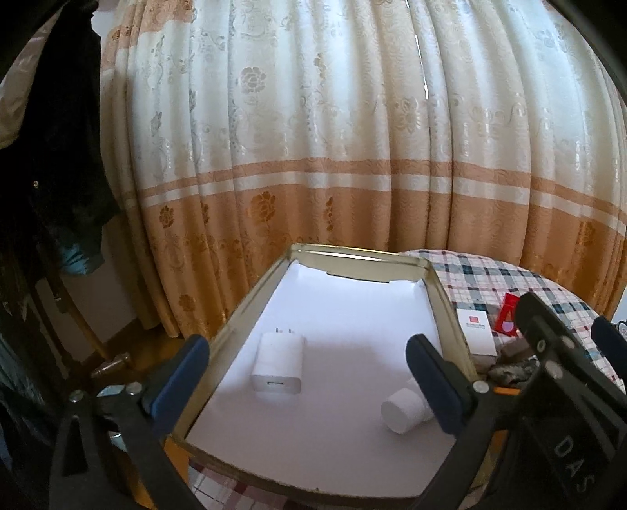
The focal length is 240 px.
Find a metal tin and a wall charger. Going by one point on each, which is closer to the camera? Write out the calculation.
Metal tin: pixel (251, 292), depth ~ 22.7 cm
Wall charger: pixel (279, 363), depth ~ 17.6 cm
Depths: 17.6 < 22.7
Answer: wall charger
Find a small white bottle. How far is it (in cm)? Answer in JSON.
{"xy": [404, 410], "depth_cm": 12.4}
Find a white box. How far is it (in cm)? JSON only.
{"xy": [479, 332], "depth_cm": 19.5}
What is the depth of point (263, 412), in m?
0.157
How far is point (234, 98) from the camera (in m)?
0.458
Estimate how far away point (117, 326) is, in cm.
99.9
